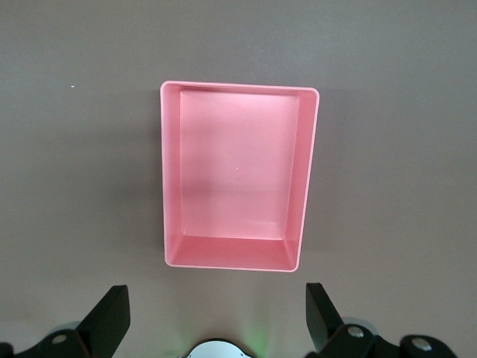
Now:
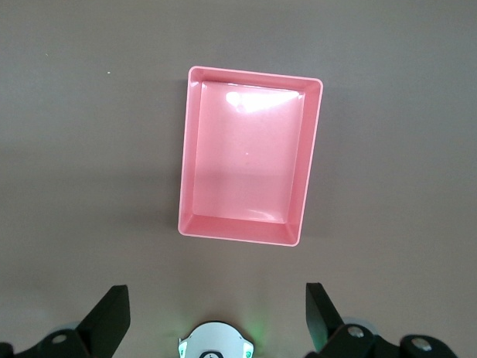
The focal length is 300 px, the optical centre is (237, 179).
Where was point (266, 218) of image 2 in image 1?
[262, 236]
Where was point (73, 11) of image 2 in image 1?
[20, 15]
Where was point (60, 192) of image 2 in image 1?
[36, 220]
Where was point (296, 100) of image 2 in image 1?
[289, 106]
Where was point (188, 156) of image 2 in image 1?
[169, 180]
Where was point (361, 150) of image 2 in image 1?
[365, 158]
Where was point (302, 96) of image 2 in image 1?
[296, 102]
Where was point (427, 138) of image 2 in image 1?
[439, 141]
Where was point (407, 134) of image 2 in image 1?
[416, 137]
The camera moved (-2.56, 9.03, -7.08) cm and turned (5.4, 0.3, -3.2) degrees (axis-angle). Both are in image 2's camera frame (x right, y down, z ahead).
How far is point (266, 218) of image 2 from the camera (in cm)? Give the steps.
Match in image 1: (262, 236)
Lens distortion: small
Without the rotation = (262, 236) rotated by (-5.4, -0.3, 3.2) degrees = (257, 267)
Parallax in y = 267 - 218 = 49 px
Pixels from centre = 267 - 179 = 88 px
Depth = (focal length × move down - pixels from centre × move ahead) / parallax = (300 × 9.03 - 88 × (-7.08)) / 49 = (2709 - (-623.04)) / 49 = 3332.04 / 49 = 68.0 cm
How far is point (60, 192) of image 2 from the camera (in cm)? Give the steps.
Match in image 1: (36, 220)
Lens distortion: small
Without the rotation = (36, 220) rotated by (-5.4, -0.3, 3.2) degrees = (28, 238)
Parallax in y = 238 - 192 = 46 px
Pixels from centre = 238 - 179 = 59 px
Depth = (focal length × move down - pixels from centre × move ahead) / parallax = (300 × 9.03 - 59 × (-7.08)) / 46 = (2709 - (-417.72)) / 46 = 3126.72 / 46 = 68.0 cm
